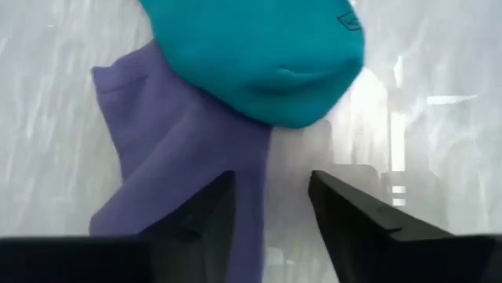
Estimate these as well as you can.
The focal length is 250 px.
Quick one: lateral offset from the jaws to the purple sock at <180, 165>? Report lengths in inches. Digits only. Count left as positive.

1.6

In the tool frame, what's the up-or-down component of the offset to the teal sock at <259, 55> from the tool axis? Report lengths in inches. Digits only. Use signs: + is down.

-2.1

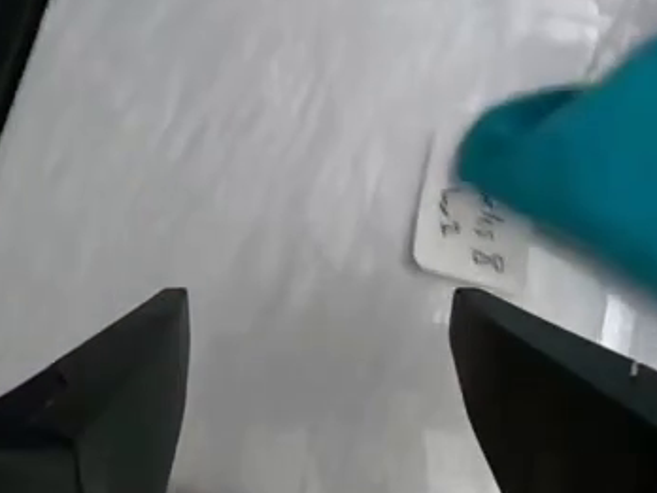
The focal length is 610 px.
Quick one: lateral offset from the jaws to the small white label at <474, 233>? Report lengths in inches. Digits only. Use signs: + is left.

-2.2

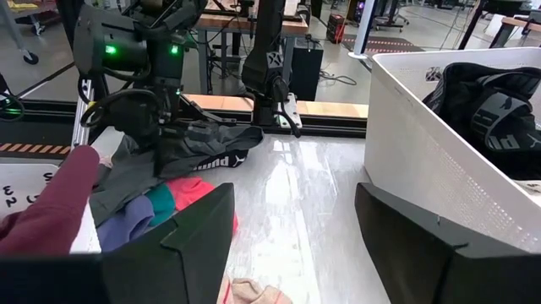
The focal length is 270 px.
Quick one: lateral offset from the jaws to the grey garment at <190, 147>? Report lengths in inches. Digits only. Positive means left.

5.6

